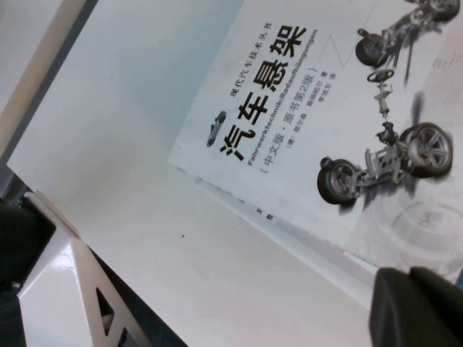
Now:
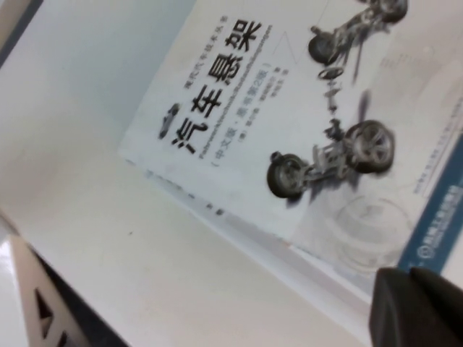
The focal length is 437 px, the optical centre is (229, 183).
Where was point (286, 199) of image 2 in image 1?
[338, 206]
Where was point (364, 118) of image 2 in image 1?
[419, 121]
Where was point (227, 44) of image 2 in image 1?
[272, 50]
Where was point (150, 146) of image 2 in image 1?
[199, 153]
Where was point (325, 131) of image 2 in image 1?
[378, 135]
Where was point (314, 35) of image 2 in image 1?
[361, 37]
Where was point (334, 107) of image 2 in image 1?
[386, 110]
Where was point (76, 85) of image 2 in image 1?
[123, 92]
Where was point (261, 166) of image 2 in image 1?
[311, 172]
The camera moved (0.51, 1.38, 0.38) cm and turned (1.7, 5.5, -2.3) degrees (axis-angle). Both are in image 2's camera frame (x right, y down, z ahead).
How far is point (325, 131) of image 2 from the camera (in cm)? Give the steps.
Same point in image 1: (378, 135)
Lens distortion: small
Without the rotation = (378, 135) rotated by (-1.7, -5.5, 2.3) degrees = (334, 154)
Shift in y = 154 - 131 = 23 px
Pixels from centre = 154 - 183 = -29 px
Depth = (focal length × move down - pixels from centre × move ahead) / shift = (437 × 1.38 - (-29) × 0.38) / 23 = (603.06 - (-11.02)) / 23 = 614.08 / 23 = 26.7 cm
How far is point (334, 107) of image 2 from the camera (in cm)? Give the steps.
Same point in image 1: (386, 110)
Lens distortion: small
Without the rotation = (386, 110) rotated by (-1.7, -5.5, 2.3) degrees = (342, 131)
Shift in y = 131 - 107 = 24 px
Pixels from centre = 131 - 183 = -52 px
Depth = (focal length × move down - pixels from centre × move ahead) / shift = (437 × 1.38 - (-52) × 0.38) / 24 = (603.06 - (-19.76)) / 24 = 622.82 / 24 = 26.0 cm
